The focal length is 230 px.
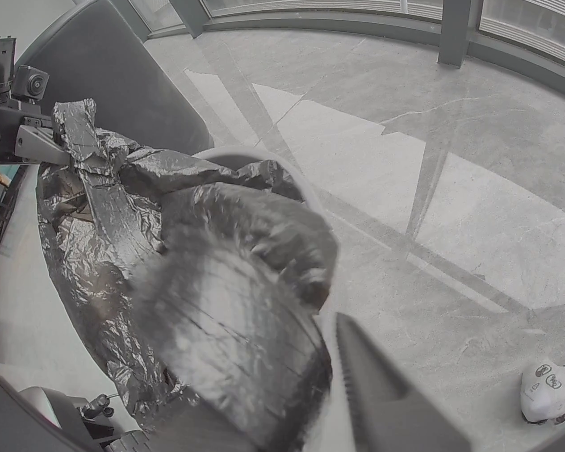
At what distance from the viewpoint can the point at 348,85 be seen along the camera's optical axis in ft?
1.64

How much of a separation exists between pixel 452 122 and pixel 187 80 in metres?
1.02

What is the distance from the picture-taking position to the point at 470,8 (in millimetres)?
255

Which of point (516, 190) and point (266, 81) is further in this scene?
point (266, 81)

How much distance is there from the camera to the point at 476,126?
1.093 ft

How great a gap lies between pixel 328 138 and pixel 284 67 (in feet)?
1.23

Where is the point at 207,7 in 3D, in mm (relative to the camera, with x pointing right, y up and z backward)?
(-509, 1298, -1013)

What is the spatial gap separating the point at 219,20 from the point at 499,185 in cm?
151.1

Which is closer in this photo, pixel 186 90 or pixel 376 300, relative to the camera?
pixel 376 300

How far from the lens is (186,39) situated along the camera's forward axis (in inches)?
48.18

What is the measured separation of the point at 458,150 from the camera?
13.25 inches

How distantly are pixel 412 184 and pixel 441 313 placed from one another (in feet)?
0.71

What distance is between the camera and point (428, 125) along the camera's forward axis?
0.38 m

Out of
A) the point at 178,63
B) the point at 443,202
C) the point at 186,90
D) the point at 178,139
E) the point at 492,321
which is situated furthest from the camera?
the point at 178,63

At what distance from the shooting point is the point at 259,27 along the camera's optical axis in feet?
2.74

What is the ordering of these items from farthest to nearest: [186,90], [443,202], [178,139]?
[186,90]
[178,139]
[443,202]

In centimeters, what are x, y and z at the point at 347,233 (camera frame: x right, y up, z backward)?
(10.7, -1.4, -37.4)

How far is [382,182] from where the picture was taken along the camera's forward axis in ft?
1.25

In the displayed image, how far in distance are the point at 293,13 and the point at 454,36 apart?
68.2 cm

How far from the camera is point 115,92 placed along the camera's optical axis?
1.008 feet

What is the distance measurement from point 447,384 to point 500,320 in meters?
0.12

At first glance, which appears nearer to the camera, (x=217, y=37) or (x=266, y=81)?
(x=266, y=81)

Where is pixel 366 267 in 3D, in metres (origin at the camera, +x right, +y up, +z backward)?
(0.131, -0.067, -0.348)
